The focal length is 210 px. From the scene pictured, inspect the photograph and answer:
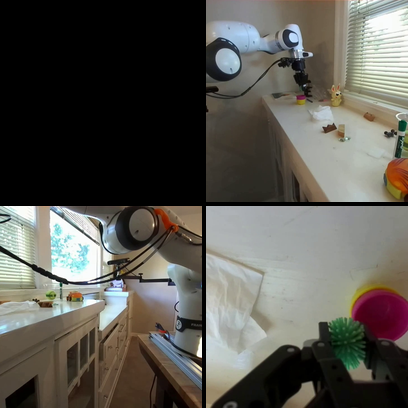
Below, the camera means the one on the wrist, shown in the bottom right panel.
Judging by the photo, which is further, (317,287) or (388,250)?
(317,287)

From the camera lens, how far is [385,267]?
0.24 metres

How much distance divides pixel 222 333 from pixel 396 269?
23.1 centimetres

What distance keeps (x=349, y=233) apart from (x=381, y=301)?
83 millimetres

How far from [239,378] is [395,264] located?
287 mm

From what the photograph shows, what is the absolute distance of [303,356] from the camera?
12.4 centimetres

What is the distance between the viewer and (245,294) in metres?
0.26

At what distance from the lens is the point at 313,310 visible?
27.1 cm

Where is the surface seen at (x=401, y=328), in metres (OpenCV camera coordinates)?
(0.097, 0.023, 0.213)

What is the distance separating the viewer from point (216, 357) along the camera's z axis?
32.1 centimetres

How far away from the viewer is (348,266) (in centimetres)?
24.2

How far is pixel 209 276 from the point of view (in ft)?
0.83

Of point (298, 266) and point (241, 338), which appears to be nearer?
point (298, 266)

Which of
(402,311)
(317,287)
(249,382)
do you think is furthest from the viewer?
(317,287)

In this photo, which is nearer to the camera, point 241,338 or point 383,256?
point 383,256

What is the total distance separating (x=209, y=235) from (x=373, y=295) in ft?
0.65

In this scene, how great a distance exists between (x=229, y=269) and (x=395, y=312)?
0.655 feet

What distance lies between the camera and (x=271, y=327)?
0.943 feet

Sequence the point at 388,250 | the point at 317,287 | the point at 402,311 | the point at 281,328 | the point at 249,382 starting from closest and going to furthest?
the point at 249,382 → the point at 402,311 → the point at 388,250 → the point at 317,287 → the point at 281,328

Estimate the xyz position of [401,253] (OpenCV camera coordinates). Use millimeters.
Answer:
(105, -60, 231)

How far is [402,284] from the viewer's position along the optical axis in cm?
24.5

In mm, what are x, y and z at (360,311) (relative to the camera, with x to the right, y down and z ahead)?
(62, 5, 239)

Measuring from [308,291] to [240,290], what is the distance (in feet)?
0.28
